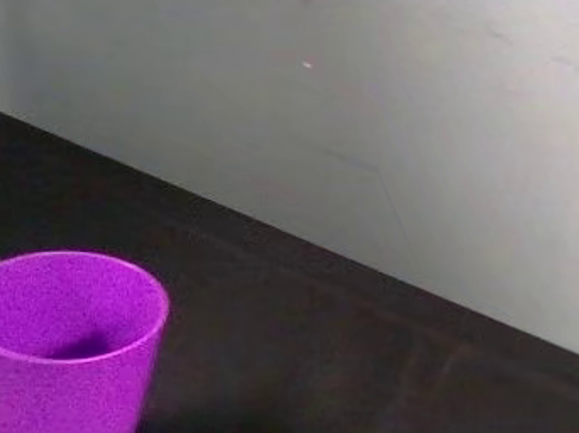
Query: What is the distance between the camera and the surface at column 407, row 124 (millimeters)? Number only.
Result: 713
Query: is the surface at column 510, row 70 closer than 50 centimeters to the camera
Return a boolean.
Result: false
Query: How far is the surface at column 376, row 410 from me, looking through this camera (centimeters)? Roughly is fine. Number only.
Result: 34
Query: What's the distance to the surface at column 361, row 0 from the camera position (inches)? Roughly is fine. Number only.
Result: 27
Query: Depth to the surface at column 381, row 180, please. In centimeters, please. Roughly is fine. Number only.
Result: 75
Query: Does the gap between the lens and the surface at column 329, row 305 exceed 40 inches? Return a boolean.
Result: false
